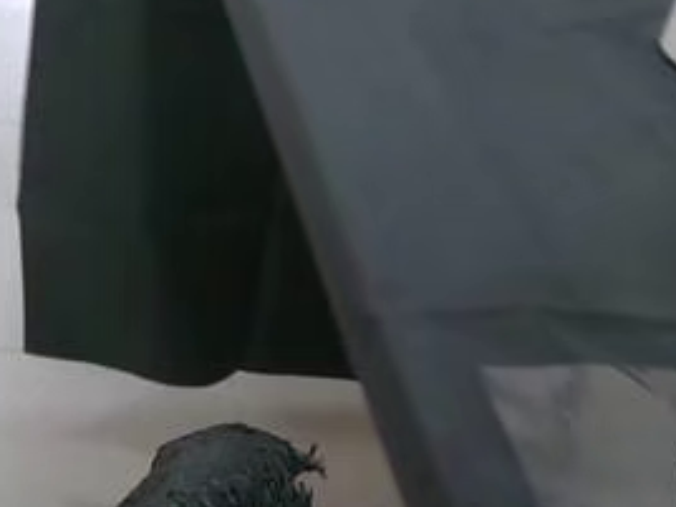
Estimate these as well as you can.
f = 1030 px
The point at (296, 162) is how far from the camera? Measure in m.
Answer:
0.266 meters
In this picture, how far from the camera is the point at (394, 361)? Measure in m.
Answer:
0.202 meters
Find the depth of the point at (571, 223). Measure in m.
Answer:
0.266 meters
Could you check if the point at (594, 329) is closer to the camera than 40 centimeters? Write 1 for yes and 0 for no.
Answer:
1
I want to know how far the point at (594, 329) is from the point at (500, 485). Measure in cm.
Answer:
6.3 centimeters
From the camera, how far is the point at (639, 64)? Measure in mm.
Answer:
373 millimeters
